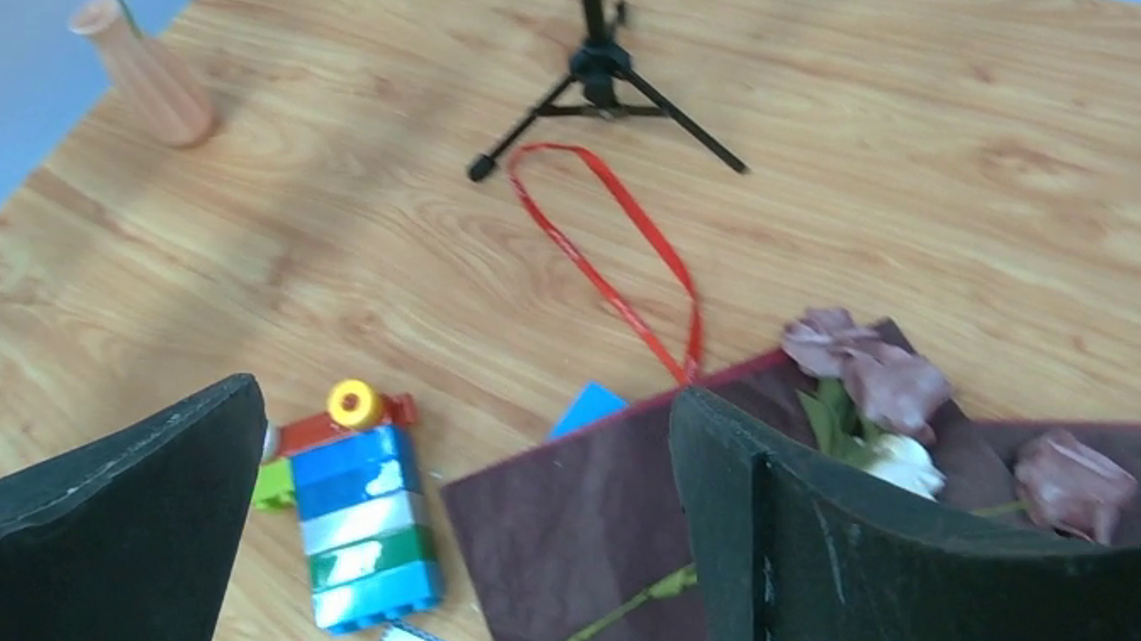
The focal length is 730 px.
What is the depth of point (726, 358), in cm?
43.0
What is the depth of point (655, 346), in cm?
44.2
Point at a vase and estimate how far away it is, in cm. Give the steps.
Position in the image: (158, 89)
Endpoints: (117, 93), (170, 51)
Size in the image = √((170 − 117)² + (93 − 51)²) = 68 px
Actual size ≈ 5.5 cm
Distance = focal length × actual size ÷ size in the image = 730 × 5.5 ÷ 68 = 59.0 cm
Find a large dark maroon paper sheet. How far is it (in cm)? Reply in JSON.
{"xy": [567, 518], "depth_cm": 38.5}
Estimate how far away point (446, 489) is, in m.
0.390
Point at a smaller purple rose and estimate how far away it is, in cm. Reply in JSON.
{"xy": [1077, 489], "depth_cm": 31.8}
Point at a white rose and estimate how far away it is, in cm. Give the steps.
Position in the image: (906, 462)
Endpoints: (871, 448), (944, 479)
Size in the image = √((944 − 871)² + (479 − 448)²) = 79 px
Actual size ≈ 3.7 cm
Distance = focal length × actual size ÷ size in the image = 730 × 3.7 ÷ 79 = 34.2 cm
